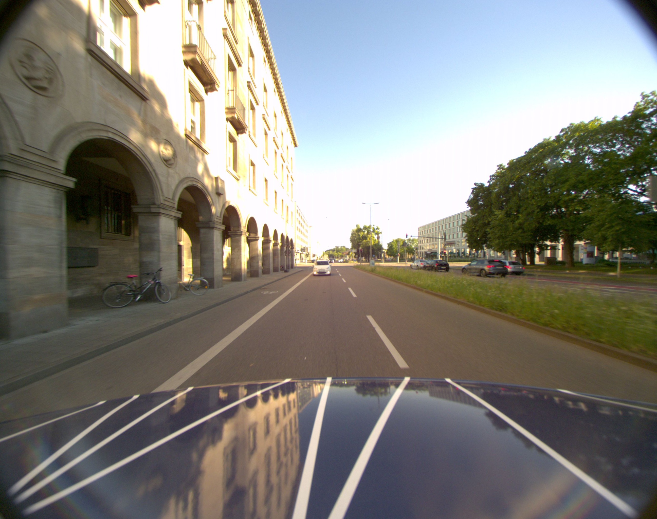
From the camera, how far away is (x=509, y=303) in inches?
237

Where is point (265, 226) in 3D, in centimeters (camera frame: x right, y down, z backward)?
(-597, -327, -2131)

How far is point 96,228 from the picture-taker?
9.05 metres

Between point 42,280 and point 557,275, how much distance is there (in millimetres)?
31855

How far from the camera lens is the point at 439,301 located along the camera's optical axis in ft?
27.0

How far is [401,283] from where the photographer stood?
13421 millimetres

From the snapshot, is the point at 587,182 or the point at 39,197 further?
the point at 587,182

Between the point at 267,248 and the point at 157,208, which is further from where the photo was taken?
the point at 267,248

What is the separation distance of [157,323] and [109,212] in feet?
31.7

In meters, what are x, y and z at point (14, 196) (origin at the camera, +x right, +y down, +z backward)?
(-5.72, -1.19, -4.18)

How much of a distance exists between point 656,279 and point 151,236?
1256 inches

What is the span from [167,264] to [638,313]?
1254cm

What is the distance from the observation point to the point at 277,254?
2592cm

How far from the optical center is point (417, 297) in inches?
364

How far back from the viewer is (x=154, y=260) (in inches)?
301

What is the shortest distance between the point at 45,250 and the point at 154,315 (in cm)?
274

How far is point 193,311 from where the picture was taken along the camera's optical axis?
23.8 feet

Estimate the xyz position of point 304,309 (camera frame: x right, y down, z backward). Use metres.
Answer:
(-0.84, 1.59, -7.72)

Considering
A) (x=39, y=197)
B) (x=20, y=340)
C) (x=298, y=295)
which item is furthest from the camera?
(x=298, y=295)

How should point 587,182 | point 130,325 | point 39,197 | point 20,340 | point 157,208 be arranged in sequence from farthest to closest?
point 587,182 → point 157,208 → point 130,325 → point 39,197 → point 20,340

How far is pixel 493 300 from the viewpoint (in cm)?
670

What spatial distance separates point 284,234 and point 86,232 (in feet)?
67.3

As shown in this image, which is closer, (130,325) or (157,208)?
(130,325)
